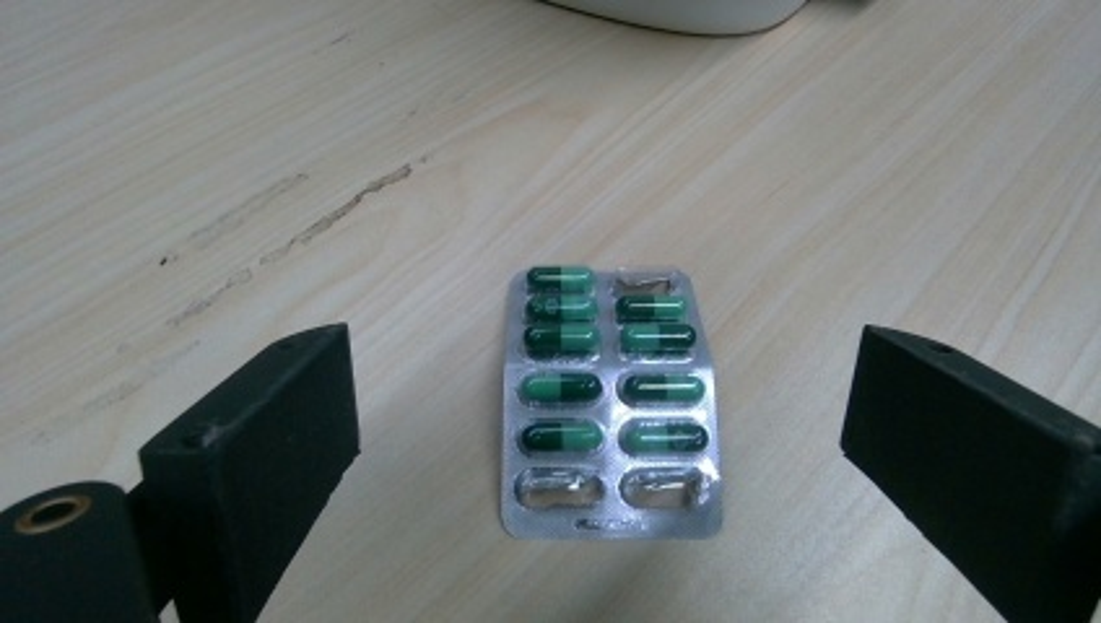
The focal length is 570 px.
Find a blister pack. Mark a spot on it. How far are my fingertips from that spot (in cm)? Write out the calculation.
Where the fingertips would meet: at (598, 349), depth ≈ 11.4 cm
Blister pack: at (608, 447), depth ≈ 15.3 cm
Ahead = object depth - fingertip depth = 15.3 - 11.4 = 3.9 cm
Right of the fingertips ≈ 0.6 cm
Down from the fingertips ≈ 2.9 cm
Total distance = √(ahead² + right² + down²) = √(3.9² + 0.6² + 2.9²) = 4.9 cm
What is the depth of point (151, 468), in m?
0.061
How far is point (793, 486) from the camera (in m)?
0.155
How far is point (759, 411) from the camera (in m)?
0.165
